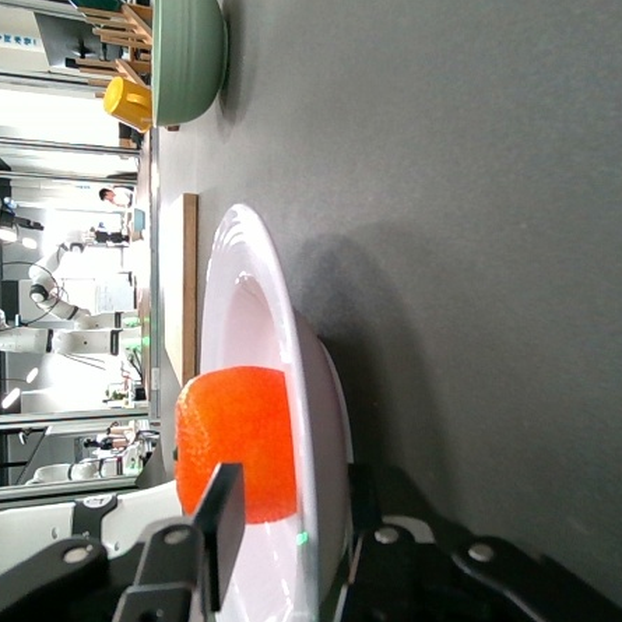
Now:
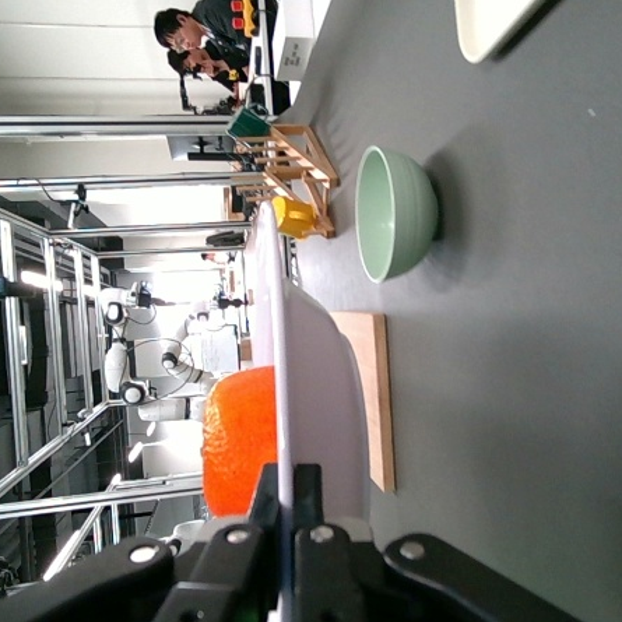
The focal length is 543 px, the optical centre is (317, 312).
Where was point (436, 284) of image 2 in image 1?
[224, 136]
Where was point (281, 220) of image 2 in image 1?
[117, 102]
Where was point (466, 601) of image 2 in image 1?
on the gripper
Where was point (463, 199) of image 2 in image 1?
[241, 17]
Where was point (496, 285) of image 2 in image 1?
[255, 106]
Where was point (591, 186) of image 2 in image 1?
out of view
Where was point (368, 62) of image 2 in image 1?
out of view
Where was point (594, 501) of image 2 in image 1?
hidden
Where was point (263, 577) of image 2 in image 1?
on the gripper
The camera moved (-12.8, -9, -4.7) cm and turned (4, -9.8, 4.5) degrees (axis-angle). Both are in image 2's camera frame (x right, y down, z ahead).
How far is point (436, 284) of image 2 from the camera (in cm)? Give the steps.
Match in image 1: (224, 136)
Lens distortion: small
Corrected for the turn = (224, 136) rotated by (-4, 9.8, -4.5) degrees = (307, 183)
Disparity in x = 307 - 436 = -129 px
Pixels from centre = 307 - 317 = -10 px
Depth = (focal length * move right - pixels from centre * move ahead) / disparity = (543 * (-12.8) - (-10) * (-4.7)) / (-129) = (-6950.4 - 47) / (-129) = -6997.4 / (-129) = 54.2 cm
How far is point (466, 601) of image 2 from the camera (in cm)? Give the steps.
Match in image 1: it moves with the camera, so can't triangulate
Depth by eye ~ 9.6 cm
